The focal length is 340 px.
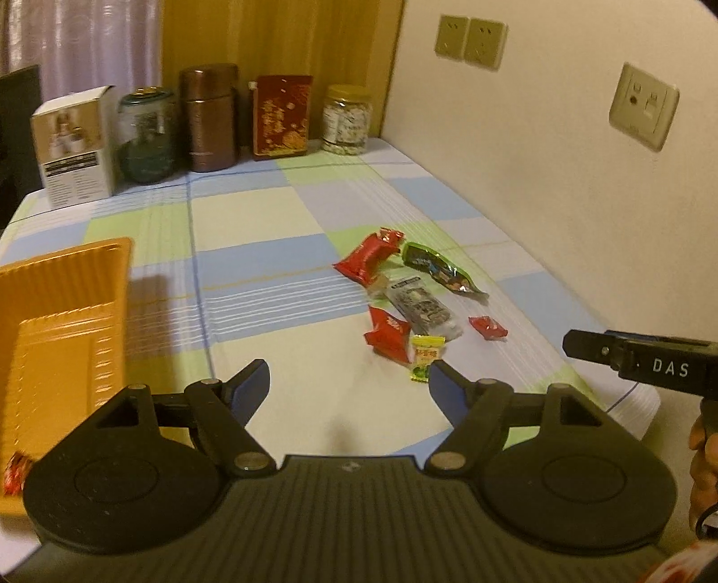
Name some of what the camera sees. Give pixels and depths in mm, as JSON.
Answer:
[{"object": "orange tray", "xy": [67, 314], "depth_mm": 277}, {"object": "tabletop", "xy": [287, 215], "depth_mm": 472}]

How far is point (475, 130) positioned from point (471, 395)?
55.9 centimetres

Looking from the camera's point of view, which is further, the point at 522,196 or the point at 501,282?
the point at 522,196

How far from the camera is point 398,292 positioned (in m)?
0.350

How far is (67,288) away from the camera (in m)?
0.271

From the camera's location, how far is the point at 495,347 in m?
0.329

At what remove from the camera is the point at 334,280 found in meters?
0.380

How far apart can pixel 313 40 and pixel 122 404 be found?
0.720 metres

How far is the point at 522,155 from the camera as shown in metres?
0.451

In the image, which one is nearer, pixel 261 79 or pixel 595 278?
pixel 595 278

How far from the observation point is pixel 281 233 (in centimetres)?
43.8

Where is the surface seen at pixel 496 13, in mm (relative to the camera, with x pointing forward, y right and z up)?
(382, 245, 454)

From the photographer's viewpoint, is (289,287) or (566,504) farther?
(289,287)

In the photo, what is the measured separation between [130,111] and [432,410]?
612 millimetres

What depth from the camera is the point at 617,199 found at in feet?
1.060

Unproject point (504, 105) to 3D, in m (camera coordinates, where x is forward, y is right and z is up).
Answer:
(0.450, 0.253, 0.293)

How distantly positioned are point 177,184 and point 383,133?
0.508 meters

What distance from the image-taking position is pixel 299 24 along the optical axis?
0.519 m
